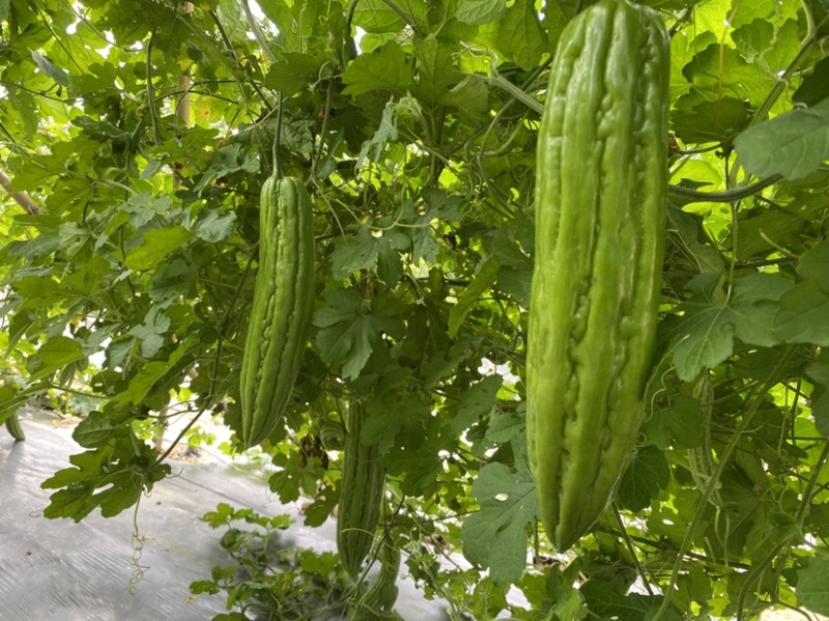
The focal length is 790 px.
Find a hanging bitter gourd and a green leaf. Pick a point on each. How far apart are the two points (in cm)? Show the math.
Hanging bitter gourd: at (278, 306), depth ≈ 68.2 cm
Green leaf: at (104, 480), depth ≈ 85.8 cm
Difference in the image plane ≈ 28.9 cm
Depth difference = 85.8 - 68.2 = 17.6 cm
Total distance = √(difference in the image plane² + depth difference²) = √(28.9² + 17.6²) = 33.8 cm
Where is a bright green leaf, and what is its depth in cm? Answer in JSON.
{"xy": [499, 521], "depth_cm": 61.0}
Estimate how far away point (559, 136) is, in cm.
47.1
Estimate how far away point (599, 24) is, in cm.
47.0
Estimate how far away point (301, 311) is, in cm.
68.9
